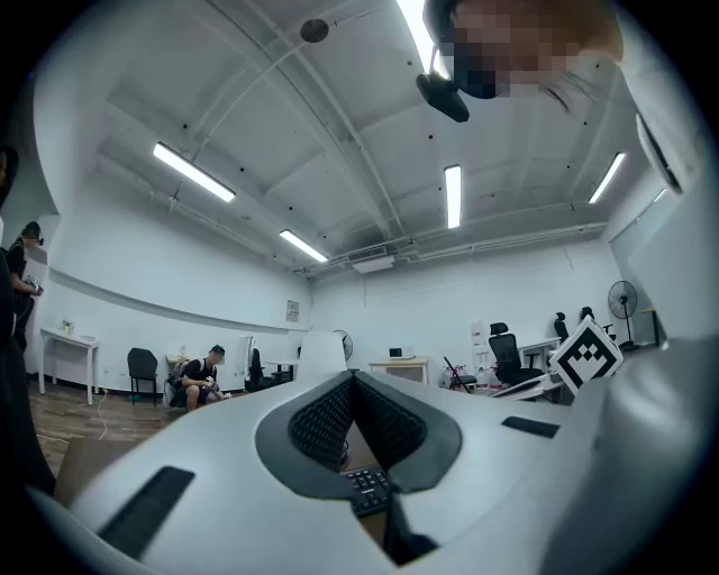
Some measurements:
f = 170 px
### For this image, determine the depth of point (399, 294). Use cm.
425.9 cm.

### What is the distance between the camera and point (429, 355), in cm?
It's 349.8 cm away.

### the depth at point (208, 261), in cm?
It's 275.9 cm away.

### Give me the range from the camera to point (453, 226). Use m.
Maybe 2.663 m.

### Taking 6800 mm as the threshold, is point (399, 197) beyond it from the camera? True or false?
False

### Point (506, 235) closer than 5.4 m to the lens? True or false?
True

